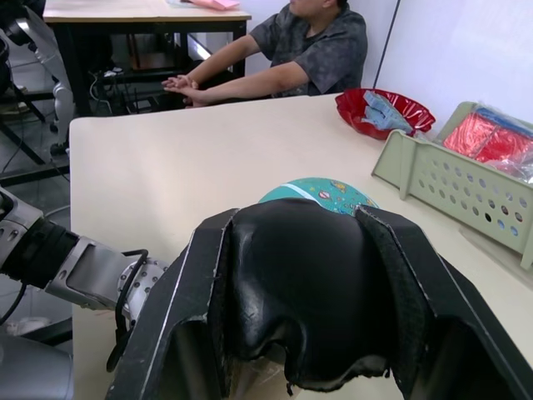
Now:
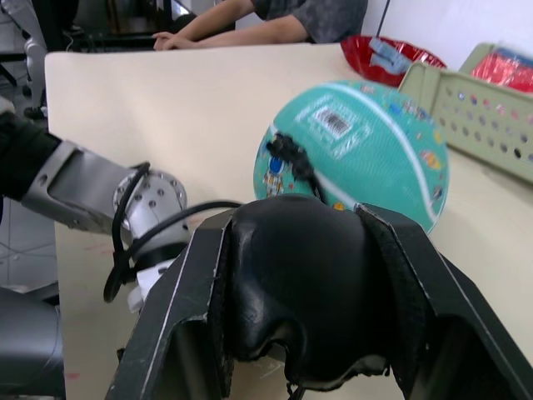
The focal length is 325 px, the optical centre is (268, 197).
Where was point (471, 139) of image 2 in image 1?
[447, 201]
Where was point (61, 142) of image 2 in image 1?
[78, 239]
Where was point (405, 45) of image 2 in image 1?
[398, 96]
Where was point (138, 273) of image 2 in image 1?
hidden
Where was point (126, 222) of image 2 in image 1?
[126, 305]
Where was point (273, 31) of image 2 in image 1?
[277, 76]
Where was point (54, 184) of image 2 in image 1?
[71, 275]
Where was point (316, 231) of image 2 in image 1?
on the gripper
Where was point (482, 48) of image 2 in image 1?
[465, 107]
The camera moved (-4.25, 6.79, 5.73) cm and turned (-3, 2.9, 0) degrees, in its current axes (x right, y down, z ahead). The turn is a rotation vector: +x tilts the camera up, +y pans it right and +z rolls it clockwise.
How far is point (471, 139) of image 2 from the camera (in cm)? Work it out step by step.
In image 1: (447, 201)
Lens distortion: small
Corrected for the turn = (447, 201) rotated by (3, -2.9, 0) degrees = (426, 184)
Disparity in x = 426 - 471 = -45 px
Pixels from centre = 426 - 268 = 158 px
Depth = (focal length * move right - pixels from centre * move ahead) / disparity = (325 * (-4.25) - 158 * 5.73) / (-45) = (-1381.25 - 905.34) / (-45) = -2286.59 / (-45) = 50.8 cm
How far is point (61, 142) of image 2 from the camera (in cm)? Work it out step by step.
In image 1: (78, 239)
Lens distortion: small
Corrected for the turn = (78, 239) rotated by (3, -2.9, 0) degrees = (56, 223)
Disparity in y = 223 - 142 = 81 px
Pixels from centre = 223 - 197 = 26 px
Depth = (focal length * move down - pixels from centre * move ahead) / disparity = (325 * 6.79 - 26 * 5.73) / 81 = (2206.75 - 148.98) / 81 = 2057.77 / 81 = 25.4 cm
